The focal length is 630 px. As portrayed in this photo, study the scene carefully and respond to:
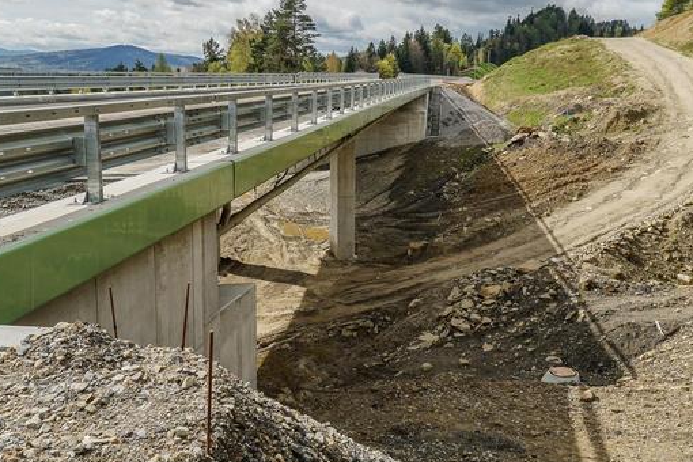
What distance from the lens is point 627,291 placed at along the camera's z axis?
14.1 metres

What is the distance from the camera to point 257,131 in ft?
46.6

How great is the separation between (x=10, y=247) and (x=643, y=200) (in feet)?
66.1

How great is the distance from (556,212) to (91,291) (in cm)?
1870

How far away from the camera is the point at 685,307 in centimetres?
1260

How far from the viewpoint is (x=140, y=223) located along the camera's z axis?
5907 millimetres

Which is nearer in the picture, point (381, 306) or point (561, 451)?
point (561, 451)

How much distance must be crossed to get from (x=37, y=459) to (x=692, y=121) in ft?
101

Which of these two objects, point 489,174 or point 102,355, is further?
point 489,174

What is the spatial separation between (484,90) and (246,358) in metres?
48.0

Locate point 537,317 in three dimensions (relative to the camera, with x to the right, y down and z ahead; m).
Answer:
(4.14, 1.87, 13.76)

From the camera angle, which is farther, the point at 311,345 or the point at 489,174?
the point at 489,174

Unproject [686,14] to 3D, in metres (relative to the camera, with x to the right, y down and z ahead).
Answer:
(36.44, -23.21, 66.83)

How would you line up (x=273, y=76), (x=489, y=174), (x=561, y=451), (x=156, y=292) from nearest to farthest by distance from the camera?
(x=156, y=292)
(x=561, y=451)
(x=489, y=174)
(x=273, y=76)

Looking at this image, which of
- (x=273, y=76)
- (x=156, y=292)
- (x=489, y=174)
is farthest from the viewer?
(x=273, y=76)

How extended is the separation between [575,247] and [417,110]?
25.2 m

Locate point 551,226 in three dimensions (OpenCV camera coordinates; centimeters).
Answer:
(660, -16, 2038)

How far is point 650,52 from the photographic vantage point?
160ft

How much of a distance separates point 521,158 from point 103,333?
2672cm

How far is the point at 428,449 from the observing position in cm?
865

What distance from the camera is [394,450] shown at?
8717 millimetres

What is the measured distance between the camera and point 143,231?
19.6 ft

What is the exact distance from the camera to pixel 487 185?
27.0 metres
